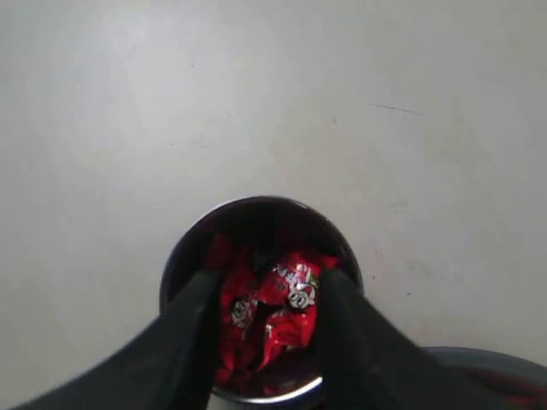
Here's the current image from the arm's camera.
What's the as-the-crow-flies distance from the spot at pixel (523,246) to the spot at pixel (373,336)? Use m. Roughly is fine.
0.18
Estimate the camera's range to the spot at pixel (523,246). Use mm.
223
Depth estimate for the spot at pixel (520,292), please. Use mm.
217
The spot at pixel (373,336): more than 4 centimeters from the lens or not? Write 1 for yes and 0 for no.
1
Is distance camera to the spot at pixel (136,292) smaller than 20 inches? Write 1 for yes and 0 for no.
1
